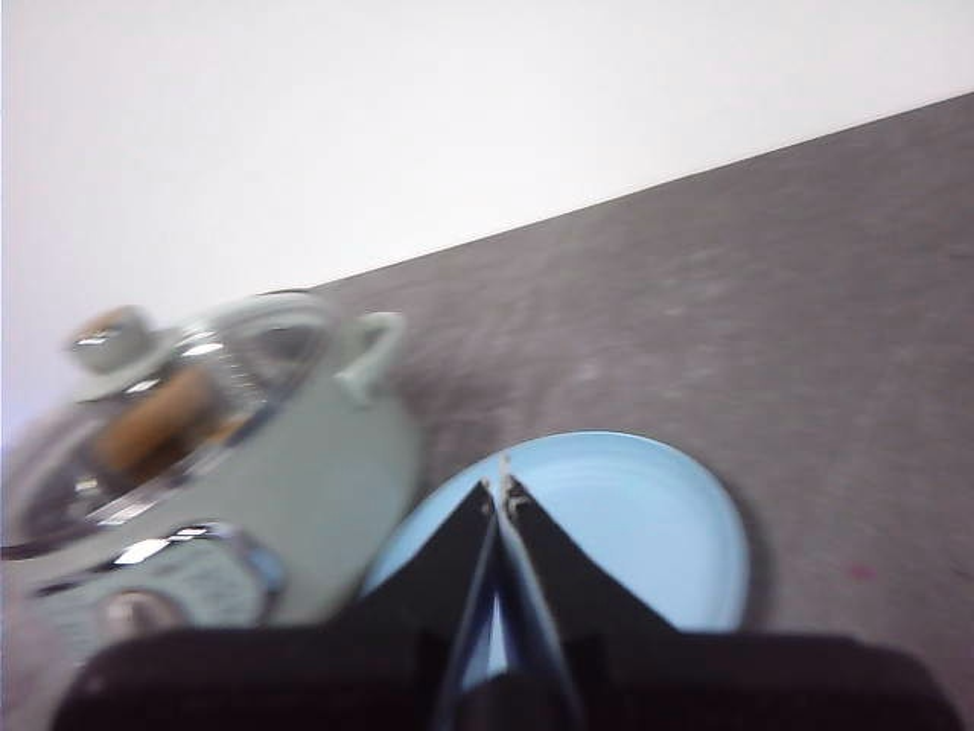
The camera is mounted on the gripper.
Suppose the gripper grabbed at its current spot and missed the lid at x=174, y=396; from the camera's view, was the lid to the left or right of the miss?
Answer:
Left.
Suppose the picture were reflected as in a mirror. Where would the lid sit relative to the gripper, right or left?
Answer:
Right.
If this photo were rotated 180 degrees, which side would the plate at x=641, y=506 be on, left or right?
Answer:
Left.
